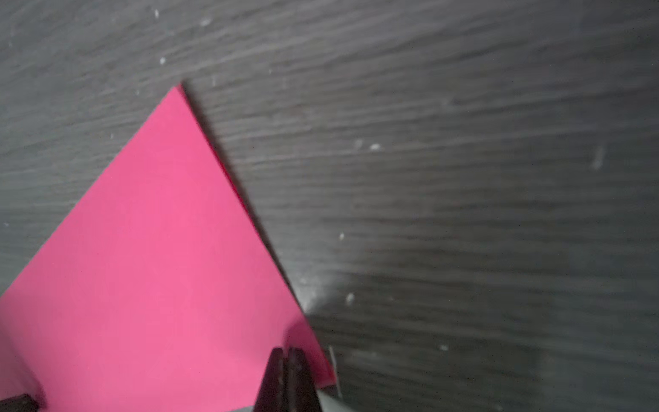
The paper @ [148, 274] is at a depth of 0.11 m.
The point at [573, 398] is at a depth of 0.07 m.
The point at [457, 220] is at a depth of 0.07 m.
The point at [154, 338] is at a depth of 0.12 m.
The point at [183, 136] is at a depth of 0.09 m.
